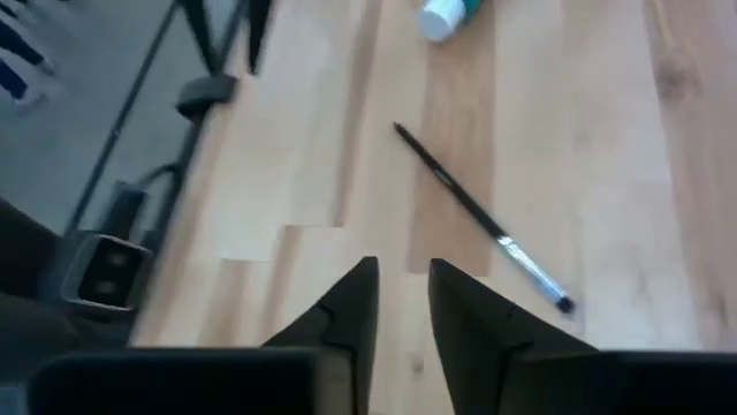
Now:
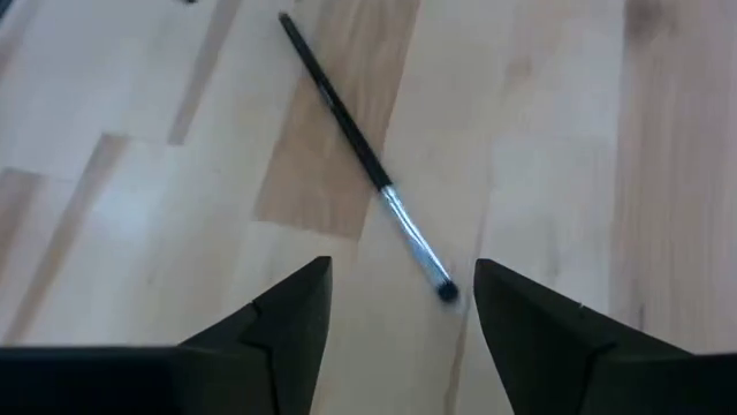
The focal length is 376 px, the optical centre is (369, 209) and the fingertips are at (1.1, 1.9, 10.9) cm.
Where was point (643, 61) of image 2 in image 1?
[679, 118]
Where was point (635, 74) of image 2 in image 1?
[675, 129]
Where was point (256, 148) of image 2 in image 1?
[397, 221]
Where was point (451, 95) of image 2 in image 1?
[535, 162]
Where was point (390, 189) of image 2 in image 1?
[505, 238]
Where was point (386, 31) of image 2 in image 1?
[475, 121]
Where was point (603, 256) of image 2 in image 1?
[680, 272]
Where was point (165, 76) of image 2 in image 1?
[317, 178]
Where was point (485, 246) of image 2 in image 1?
[585, 270]
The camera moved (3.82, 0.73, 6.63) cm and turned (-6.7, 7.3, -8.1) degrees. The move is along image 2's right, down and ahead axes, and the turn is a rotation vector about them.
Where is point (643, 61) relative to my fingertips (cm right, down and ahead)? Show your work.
Same point in image 1: (679, 118)
Lens distortion: small
Corrected for the turn = (679, 118) rotated by (6.7, -7.3, 8.1) degrees = (625, 120)
Shift in y = 120 - 61 = 59 px
Pixels from centre = 120 - 209 = -89 px
Depth = (focal length * move down - pixels from centre * move ahead) / shift = (376 * 0.73 - (-89) * 6.63) / 59 = (274.48 - (-590.07)) / 59 = 864.55 / 59 = 14.7 cm
Right of the camera: about 10.9 cm
Down from the camera: about -5.8 cm
Offset = (right, down, depth) - fingertips = (10.9, -5.8, 14.7) - (1.1, 1.9, 10.9) = (9.8, -7.7, 3.8) cm
Would closing now pinch that exact spot? no
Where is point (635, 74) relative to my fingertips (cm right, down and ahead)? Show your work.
Same point in image 1: (675, 129)
Lens distortion: small
Corrected for the turn = (675, 129) rotated by (6.7, -7.3, 8.1) degrees = (619, 130)
Shift in y = 130 - 74 = 56 px
Pixels from centre = 130 - 209 = -79 px
Depth = (focal length * move down - pixels from centre * move ahead) / shift = (376 * 0.73 - (-79) * 6.63) / 56 = (274.48 - (-523.77)) / 56 = 798.25 / 56 = 14.3 cm
Right of the camera: about 10.3 cm
Down from the camera: about -5.2 cm
Offset = (right, down, depth) - fingertips = (10.3, -5.2, 14.3) - (1.1, 1.9, 10.9) = (9.2, -7.1, 3.4) cm
Would closing now pinch that exact spot? no
